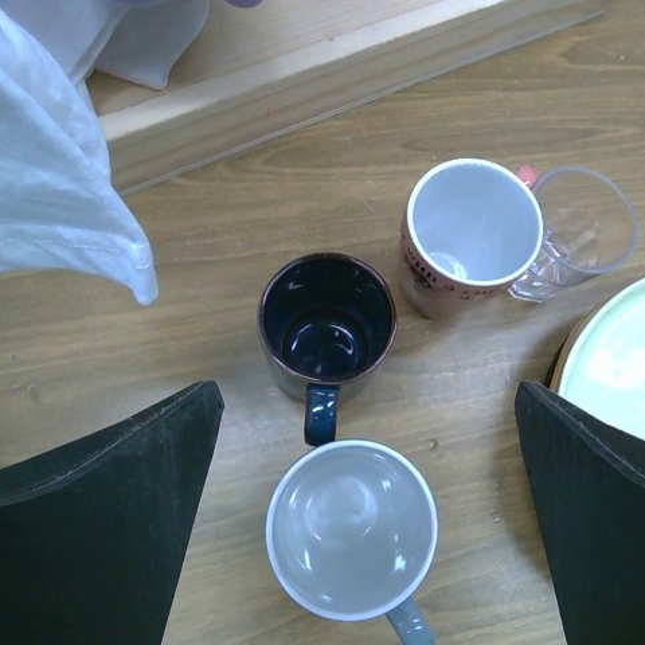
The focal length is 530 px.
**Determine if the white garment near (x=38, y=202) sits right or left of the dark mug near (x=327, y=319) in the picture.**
left

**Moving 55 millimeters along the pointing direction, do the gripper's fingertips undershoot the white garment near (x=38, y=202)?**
nope

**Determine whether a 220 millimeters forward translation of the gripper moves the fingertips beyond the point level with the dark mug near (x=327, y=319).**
yep

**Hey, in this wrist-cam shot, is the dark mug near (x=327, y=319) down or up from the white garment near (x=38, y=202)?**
down

